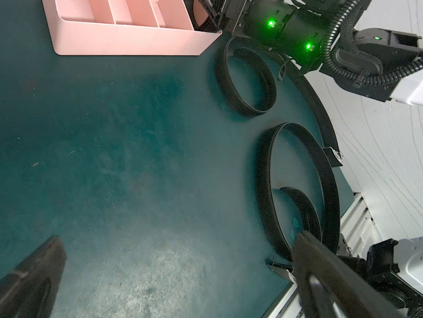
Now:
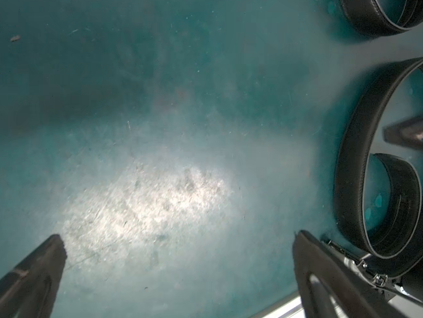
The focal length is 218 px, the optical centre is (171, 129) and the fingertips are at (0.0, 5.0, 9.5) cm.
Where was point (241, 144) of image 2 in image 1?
[191, 202]
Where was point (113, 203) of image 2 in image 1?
[109, 269]
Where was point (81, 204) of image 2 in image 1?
[85, 276]
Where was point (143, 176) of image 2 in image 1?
[128, 242]
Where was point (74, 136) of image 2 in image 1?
[77, 222]
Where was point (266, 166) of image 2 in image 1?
[212, 215]
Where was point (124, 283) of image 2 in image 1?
out of view
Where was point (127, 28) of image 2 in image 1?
[104, 143]
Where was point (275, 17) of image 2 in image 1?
[192, 118]
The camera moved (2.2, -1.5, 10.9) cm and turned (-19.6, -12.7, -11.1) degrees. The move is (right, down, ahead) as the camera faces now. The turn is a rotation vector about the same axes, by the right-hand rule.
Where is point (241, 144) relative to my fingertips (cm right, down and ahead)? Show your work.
In image 1: (191, 202)
Lens distortion: small, but non-square pixels can throw off triangulation
Depth ≈ 23.8 cm
Right of the camera = (x - centre x) × depth / focal length = (241 - 171) × 23.8 / 218 = 7.6 cm
Down from the camera = (y - centre y) × depth / focal length = (144 - 129) × 23.8 / 218 = 1.6 cm
From the fingertips = (right, down, depth) - fingertips = (7.6, 1.6, 23.8) - (0.0, 5.0, 9.5) = (7.6, -3.4, 14.3) cm
Would closing now pinch that exact spot? no
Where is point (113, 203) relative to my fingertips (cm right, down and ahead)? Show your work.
In image 1: (109, 269)
Lens distortion: small
Corrected for the turn = (109, 269) rotated by (19.6, 12.7, 11.1) degrees = (149, 169)
Shift in x = 149 - 113 = 36 px
Pixels from centre = 149 - 171 = -22 px
Depth = (focal length × move right - pixels from centre × move ahead) / shift = (218 × 2.2 - (-22) × 10.9) / 36 = (479.6 - (-239.8)) / 36 = 719.4 / 36 = 20.0 cm
Right of the camera ≈ -5.3 cm
Down from the camera ≈ 6.3 cm
From the fingertips = (right, down, depth) - fingertips = (-5.3, 6.3, 20.0) - (0.0, 5.0, 9.5) = (-5.3, 1.3, 10.5) cm
Would closing now pinch that exact spot? no
